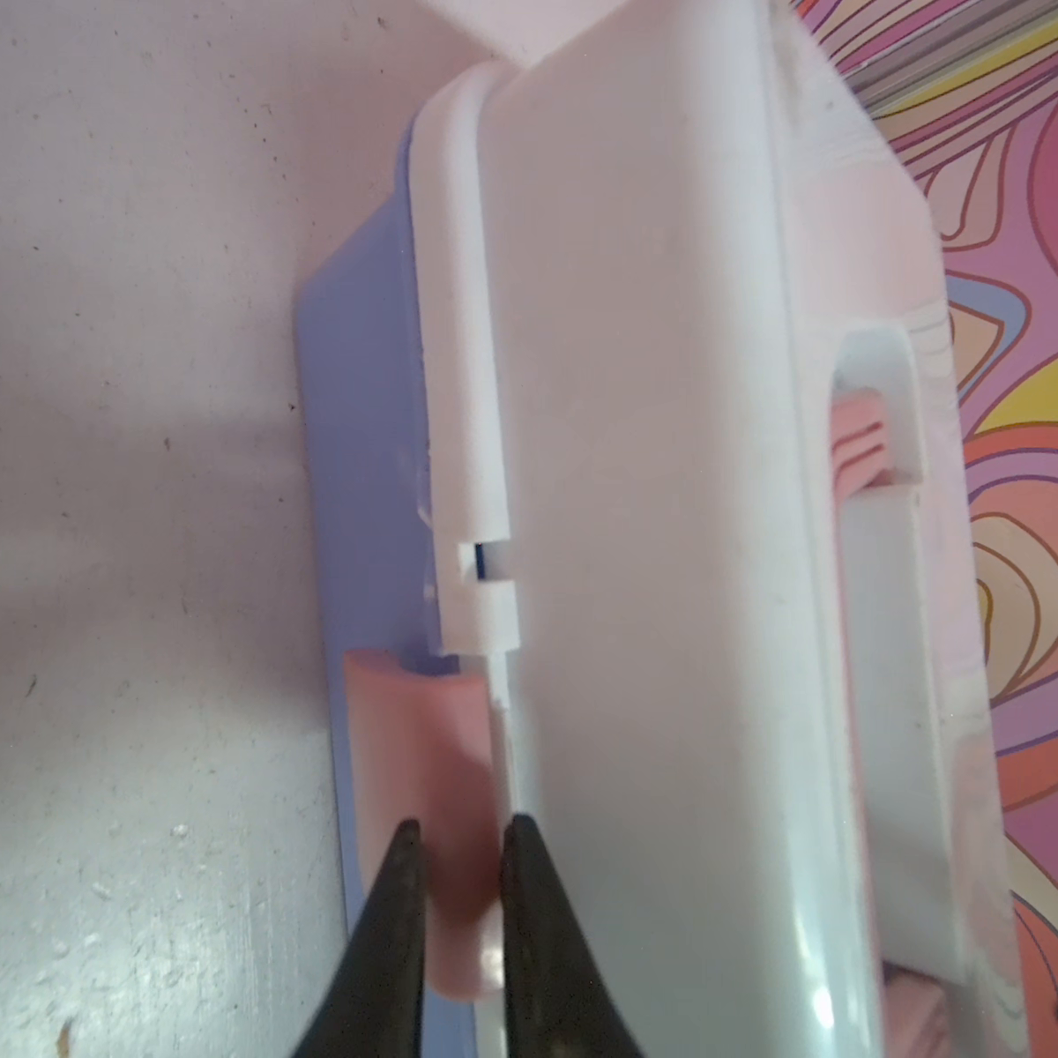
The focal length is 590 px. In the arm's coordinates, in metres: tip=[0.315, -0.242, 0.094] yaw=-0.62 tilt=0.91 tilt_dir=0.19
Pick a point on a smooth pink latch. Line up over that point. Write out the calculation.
Smooth pink latch: pixel (404, 731)
Spot straight below the gripper: (456, 861)
Error right in the image ≈ -0.003 m
Error up in the image ≈ 0.018 m
Image right, in the arm's axes = (cos(yaw), sin(yaw)) = (cos(-0.62), sin(-0.62)) = (0.814, -0.581)
Image up, in the arm's axes = (-sin(yaw), cos(yaw)) = (0.581, 0.814)
Move = error right × image right + error up × image up = -0.003 × (0.814, -0.581) + 0.018 × (0.581, 0.814) = (0.008, 0.016) m
Goal = tip + move = (0.315, -0.242) + (0.008, 0.016) = (0.323, -0.226) m
Length of the move = √(0.008² + 0.016²) = 0.018 m
Already lined up (within 0.02 m)? 0.018 < 0.02, so yes
